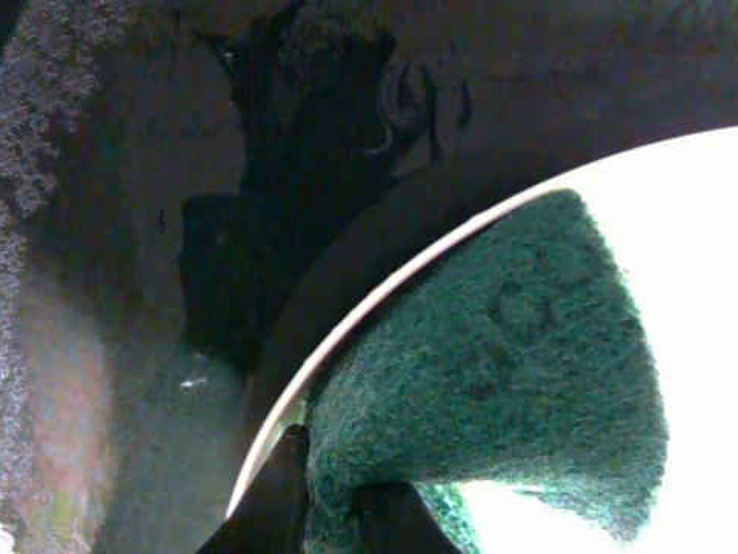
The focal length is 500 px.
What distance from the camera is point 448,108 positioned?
0.094 m

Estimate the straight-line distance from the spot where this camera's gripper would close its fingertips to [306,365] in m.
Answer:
0.019

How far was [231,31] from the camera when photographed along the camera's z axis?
0.081 m

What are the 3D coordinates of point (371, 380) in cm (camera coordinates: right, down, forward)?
(0.0, 2.1, 10.0)

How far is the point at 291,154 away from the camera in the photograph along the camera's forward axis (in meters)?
0.092

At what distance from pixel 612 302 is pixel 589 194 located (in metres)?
0.024

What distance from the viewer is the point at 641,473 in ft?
0.388

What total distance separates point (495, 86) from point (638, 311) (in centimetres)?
5.8

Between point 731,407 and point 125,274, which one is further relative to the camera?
point 731,407

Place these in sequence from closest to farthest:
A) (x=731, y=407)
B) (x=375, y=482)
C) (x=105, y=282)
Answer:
(x=375, y=482)
(x=105, y=282)
(x=731, y=407)

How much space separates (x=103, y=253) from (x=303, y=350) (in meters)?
0.044

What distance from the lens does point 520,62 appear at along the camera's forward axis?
0.303ft

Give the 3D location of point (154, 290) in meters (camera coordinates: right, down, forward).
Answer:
(-0.043, 0.003, 0.096)

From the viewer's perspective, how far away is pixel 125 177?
8.6 centimetres

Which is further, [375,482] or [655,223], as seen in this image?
[655,223]

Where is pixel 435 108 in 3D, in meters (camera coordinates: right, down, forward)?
(0.012, -0.031, 0.094)

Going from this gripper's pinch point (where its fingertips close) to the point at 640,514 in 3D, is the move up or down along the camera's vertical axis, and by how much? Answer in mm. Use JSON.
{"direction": "down", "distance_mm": 22}

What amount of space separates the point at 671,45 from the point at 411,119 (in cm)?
4.8

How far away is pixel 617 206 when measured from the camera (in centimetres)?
10.4

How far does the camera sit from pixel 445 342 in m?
0.104

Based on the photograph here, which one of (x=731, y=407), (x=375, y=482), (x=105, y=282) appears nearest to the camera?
(x=375, y=482)

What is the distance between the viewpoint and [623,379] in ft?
0.372

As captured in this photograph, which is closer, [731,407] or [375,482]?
[375,482]

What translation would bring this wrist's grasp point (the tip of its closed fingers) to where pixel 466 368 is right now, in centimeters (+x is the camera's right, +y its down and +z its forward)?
(2.8, -1.5, 1.0)

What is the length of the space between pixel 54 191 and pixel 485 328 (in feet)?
0.285

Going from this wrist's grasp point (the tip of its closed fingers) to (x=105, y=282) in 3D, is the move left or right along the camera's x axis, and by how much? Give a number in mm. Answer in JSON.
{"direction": "left", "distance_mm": 43}
